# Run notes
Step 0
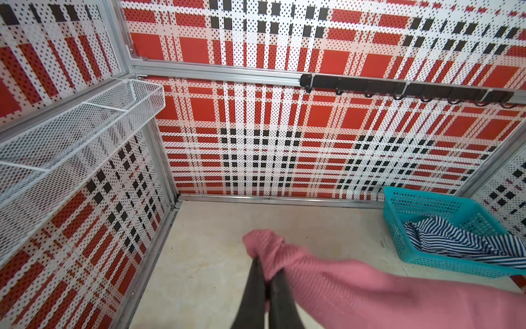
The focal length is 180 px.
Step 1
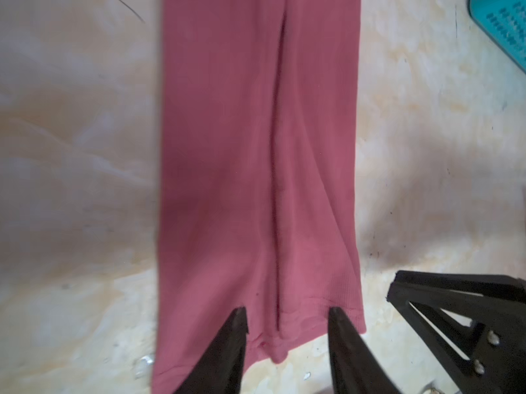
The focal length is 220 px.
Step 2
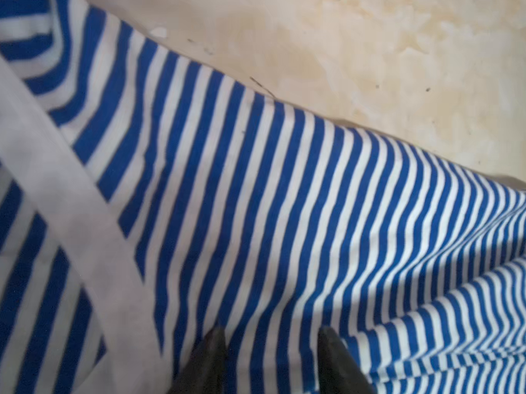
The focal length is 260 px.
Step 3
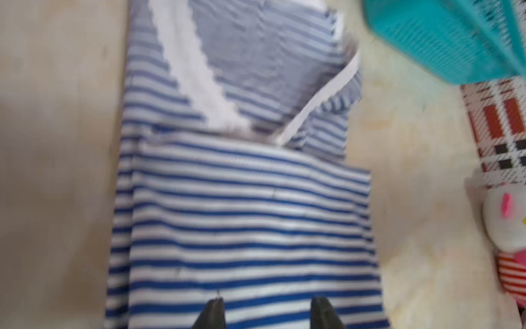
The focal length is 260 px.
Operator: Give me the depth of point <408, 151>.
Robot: Around 35.8 cm.
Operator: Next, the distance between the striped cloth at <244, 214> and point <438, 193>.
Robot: Around 35.2 cm.
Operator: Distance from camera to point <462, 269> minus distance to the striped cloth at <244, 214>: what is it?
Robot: Around 22.1 cm.
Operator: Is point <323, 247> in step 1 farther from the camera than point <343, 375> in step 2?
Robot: Yes.
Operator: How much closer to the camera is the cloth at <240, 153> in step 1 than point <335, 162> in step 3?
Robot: 7.7 cm.
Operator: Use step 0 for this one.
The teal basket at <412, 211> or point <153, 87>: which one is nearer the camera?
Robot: Point <153, 87>.
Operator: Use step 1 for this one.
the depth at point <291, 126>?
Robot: Around 17.2 cm.
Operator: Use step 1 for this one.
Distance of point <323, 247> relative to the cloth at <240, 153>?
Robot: Around 10.3 cm.
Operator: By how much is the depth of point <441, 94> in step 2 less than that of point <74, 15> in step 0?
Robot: 17.4 cm.
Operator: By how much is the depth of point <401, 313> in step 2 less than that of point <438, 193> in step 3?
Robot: 26.0 cm.
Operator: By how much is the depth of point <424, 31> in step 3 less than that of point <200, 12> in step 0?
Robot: 8.0 cm.
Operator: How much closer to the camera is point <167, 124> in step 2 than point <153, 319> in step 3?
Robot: 3.7 cm.
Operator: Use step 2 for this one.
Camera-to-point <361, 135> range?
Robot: Around 12.8 cm.
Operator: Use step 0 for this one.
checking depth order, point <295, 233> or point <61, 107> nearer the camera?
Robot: Point <61, 107>.
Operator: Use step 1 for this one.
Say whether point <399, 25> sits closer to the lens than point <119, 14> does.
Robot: No.
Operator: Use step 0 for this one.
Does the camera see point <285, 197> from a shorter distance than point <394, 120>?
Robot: No.
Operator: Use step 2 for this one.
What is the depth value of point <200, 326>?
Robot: Around 9.9 cm.
